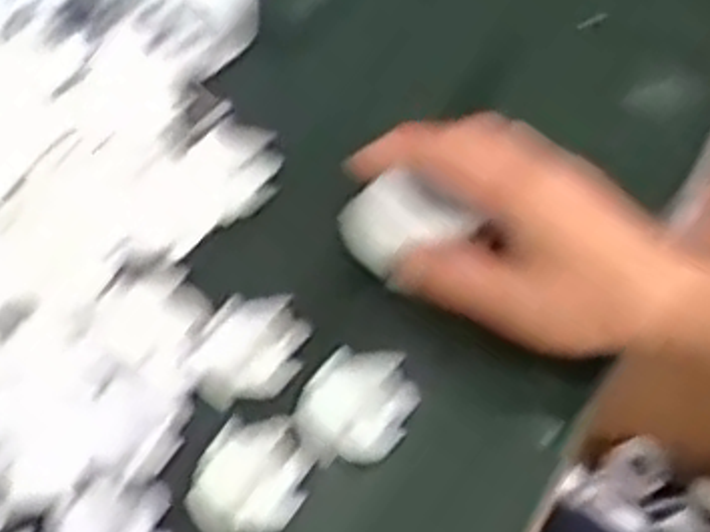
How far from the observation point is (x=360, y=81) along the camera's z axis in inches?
33.91

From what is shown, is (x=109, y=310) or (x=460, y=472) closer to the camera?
(x=109, y=310)

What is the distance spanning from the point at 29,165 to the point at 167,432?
130 mm

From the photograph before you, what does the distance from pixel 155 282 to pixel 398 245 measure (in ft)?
0.337

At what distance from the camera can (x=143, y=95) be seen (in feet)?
1.833

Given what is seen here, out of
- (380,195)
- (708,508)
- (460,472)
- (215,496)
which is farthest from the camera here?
(708,508)

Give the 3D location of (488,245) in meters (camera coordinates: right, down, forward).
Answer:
(0.053, -0.008, 0.472)

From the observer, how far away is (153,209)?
509mm

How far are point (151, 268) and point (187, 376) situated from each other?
5.4 centimetres

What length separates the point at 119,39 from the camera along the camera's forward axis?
0.579 metres

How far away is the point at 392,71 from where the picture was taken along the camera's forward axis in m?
0.844

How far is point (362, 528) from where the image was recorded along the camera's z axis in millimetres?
533

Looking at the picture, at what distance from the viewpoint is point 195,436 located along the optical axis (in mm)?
468

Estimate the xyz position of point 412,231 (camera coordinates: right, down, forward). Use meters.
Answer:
(0.023, -0.014, 0.480)

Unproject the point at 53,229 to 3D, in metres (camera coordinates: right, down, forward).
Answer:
(-0.127, -0.015, 0.489)

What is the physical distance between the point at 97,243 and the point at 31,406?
0.251 ft

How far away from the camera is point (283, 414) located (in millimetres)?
460

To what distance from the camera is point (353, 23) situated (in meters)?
0.832

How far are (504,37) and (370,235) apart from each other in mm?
343

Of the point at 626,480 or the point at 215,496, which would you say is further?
the point at 626,480

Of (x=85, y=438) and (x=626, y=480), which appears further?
(x=626, y=480)

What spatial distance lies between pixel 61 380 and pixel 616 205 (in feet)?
0.767

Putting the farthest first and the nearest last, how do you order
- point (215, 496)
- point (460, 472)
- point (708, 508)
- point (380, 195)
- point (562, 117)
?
point (708, 508) > point (562, 117) > point (460, 472) > point (380, 195) > point (215, 496)
